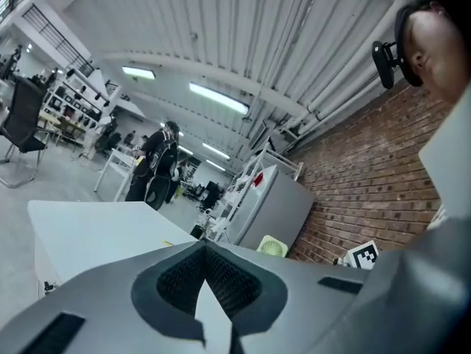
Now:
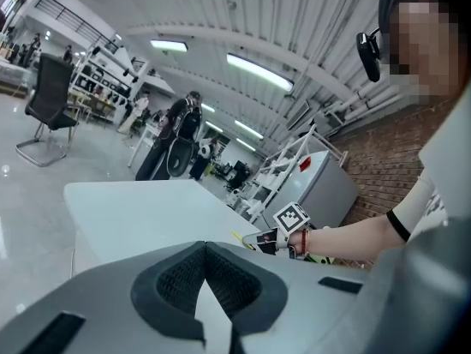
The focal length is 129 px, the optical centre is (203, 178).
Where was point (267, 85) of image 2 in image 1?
[228, 110]
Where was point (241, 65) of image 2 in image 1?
[203, 93]
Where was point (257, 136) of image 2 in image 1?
[224, 157]
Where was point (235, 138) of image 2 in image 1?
[205, 159]
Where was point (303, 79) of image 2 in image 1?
[258, 102]
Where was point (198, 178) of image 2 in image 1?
[168, 201]
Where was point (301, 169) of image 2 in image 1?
[255, 184]
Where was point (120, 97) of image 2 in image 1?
[91, 120]
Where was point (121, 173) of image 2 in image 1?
[87, 197]
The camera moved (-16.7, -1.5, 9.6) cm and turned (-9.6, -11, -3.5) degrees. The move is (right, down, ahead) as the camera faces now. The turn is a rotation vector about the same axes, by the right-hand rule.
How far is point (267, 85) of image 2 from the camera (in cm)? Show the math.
Match in image 1: (228, 110)
Lens distortion: too large to triangulate
Depth by eye ≈ 235.0 cm
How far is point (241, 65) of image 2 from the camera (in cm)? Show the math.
Match in image 1: (203, 93)
Lens distortion: too large to triangulate
Depth by eye ≈ 175.3 cm
